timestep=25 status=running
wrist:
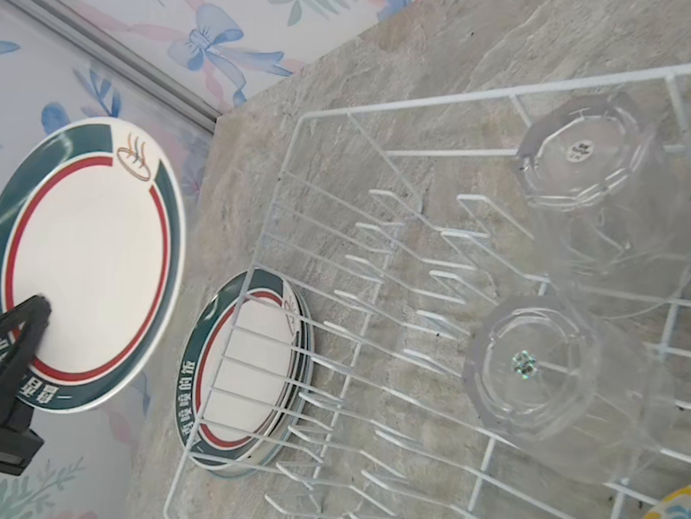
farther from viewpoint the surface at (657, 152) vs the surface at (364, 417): the surface at (364, 417)
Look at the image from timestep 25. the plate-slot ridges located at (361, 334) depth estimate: 49.0 cm
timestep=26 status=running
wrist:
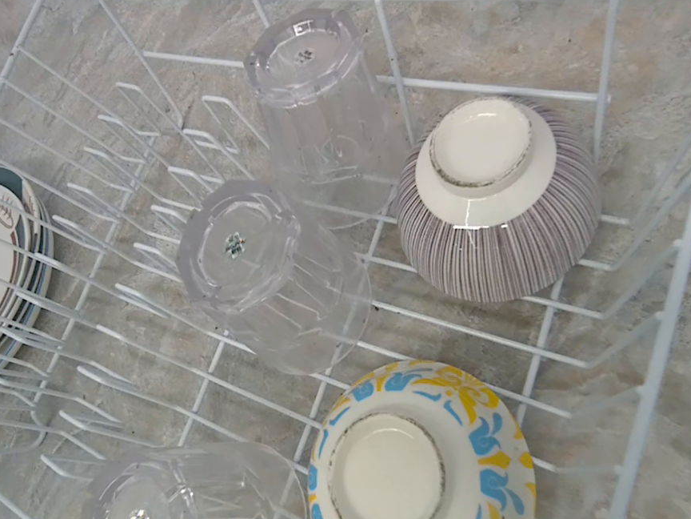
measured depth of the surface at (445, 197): 27.6 cm
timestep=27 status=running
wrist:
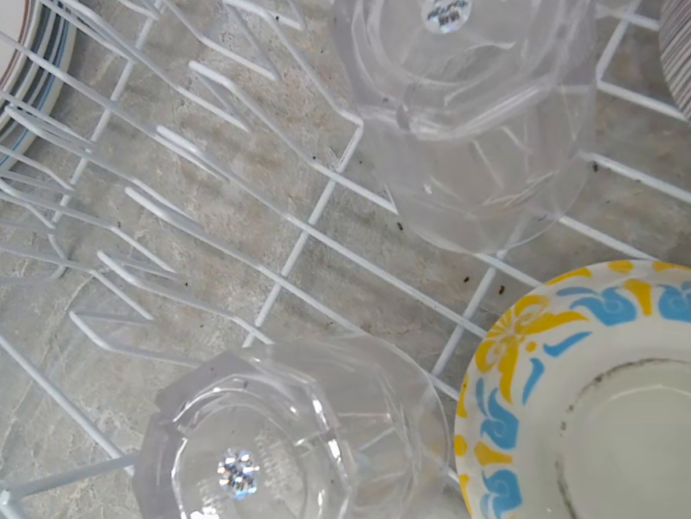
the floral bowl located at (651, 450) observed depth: 13.6 cm
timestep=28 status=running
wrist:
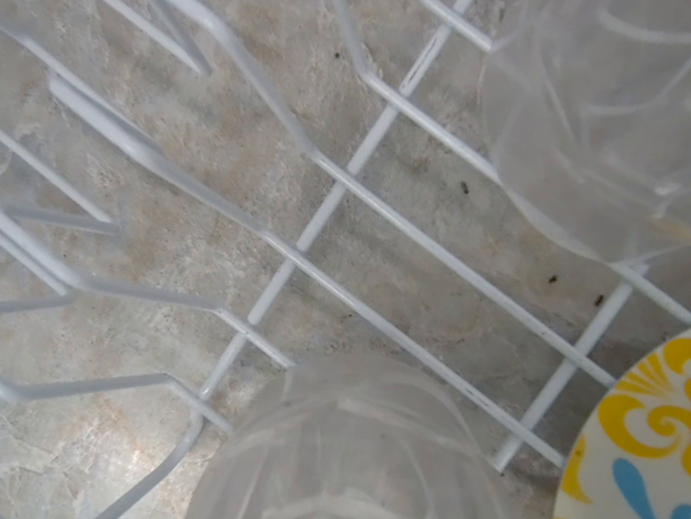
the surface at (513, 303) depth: 17.6 cm
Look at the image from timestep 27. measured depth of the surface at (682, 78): 19.3 cm
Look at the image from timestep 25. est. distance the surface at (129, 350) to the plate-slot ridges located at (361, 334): 22.0 cm
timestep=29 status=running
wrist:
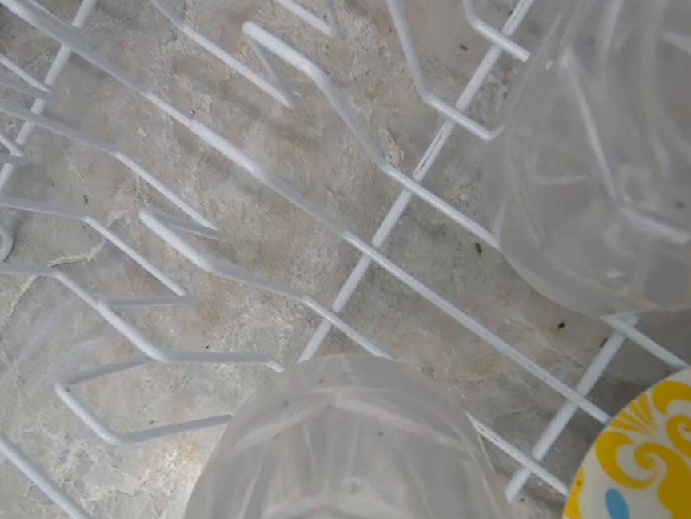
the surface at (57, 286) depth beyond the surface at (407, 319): 3.4 cm
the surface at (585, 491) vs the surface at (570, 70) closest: the surface at (570, 70)
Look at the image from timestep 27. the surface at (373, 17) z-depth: 15.5 cm
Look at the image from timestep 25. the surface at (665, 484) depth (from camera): 29.0 cm
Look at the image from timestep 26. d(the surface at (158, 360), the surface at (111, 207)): 13.6 cm
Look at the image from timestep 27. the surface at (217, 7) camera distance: 32.5 cm
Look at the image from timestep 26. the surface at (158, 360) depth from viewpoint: 40.3 cm
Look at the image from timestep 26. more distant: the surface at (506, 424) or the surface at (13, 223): the surface at (13, 223)
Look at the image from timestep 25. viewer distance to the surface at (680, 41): 38.3 cm
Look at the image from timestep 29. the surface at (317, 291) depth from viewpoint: 21.6 cm
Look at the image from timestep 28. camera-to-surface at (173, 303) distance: 18.6 cm
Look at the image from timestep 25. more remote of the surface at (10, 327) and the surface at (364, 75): the surface at (364, 75)
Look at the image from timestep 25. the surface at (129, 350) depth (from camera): 32.6 cm
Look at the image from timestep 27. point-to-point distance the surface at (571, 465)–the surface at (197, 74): 27.5 cm
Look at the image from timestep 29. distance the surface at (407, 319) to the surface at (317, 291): 3.8 cm
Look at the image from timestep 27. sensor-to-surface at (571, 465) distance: 14.1 cm
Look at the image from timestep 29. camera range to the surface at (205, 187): 22.9 cm
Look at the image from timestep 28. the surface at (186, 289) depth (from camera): 18.7 cm
